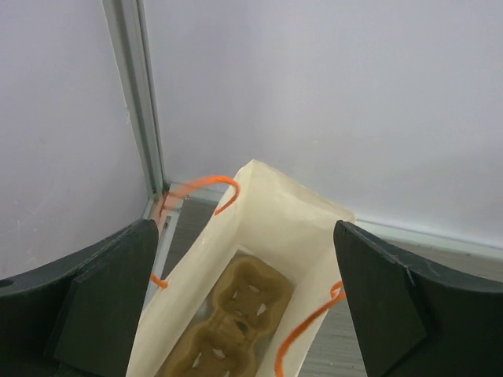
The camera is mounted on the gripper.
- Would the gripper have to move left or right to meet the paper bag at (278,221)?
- It's right for the paper bag at (278,221).
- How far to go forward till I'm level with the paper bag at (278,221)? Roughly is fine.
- Roughly 0.12 metres ahead of the tips.
